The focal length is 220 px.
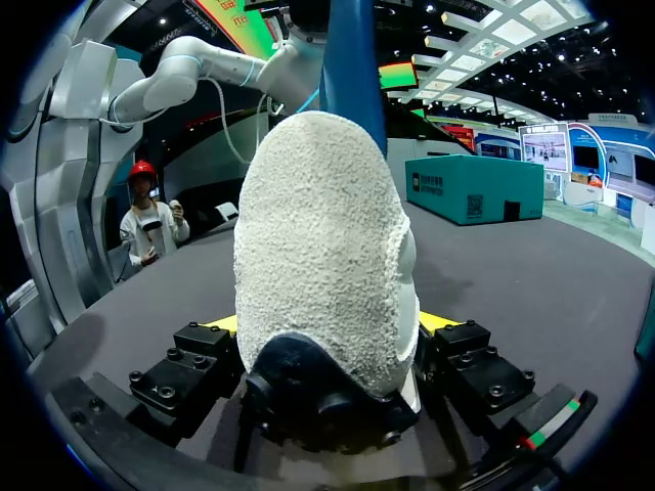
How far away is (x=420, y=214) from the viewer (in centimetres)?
51.1

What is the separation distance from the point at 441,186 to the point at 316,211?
0.471 metres

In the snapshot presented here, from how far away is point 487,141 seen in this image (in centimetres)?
493.5

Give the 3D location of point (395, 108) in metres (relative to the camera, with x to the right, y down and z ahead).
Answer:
(0.817, -1.575, 2.274)

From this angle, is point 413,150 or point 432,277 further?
point 413,150

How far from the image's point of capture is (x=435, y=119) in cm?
540.8

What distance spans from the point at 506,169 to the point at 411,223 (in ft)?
0.835

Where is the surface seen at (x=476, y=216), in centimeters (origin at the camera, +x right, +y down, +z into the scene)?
(29.7, -4.0, 36.6)

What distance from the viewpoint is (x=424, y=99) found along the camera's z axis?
5359 mm

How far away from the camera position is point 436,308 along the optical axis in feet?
0.529

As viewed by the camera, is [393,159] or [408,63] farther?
[408,63]

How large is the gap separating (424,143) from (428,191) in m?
2.263

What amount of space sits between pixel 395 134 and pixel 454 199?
2.351 m

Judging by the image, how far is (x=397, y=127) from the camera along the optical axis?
7.656 feet

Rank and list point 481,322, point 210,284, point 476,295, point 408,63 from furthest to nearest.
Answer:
point 408,63, point 210,284, point 476,295, point 481,322

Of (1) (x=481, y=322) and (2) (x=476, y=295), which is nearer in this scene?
(1) (x=481, y=322)

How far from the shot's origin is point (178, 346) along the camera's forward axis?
2.55 inches

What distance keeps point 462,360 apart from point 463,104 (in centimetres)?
793.7

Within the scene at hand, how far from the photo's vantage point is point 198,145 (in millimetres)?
2390

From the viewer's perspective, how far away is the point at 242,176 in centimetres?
250.1

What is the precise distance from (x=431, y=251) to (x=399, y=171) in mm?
2423

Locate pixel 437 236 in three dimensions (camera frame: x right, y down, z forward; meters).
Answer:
(0.183, 0.001, 0.337)

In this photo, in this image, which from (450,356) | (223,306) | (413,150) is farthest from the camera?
(413,150)
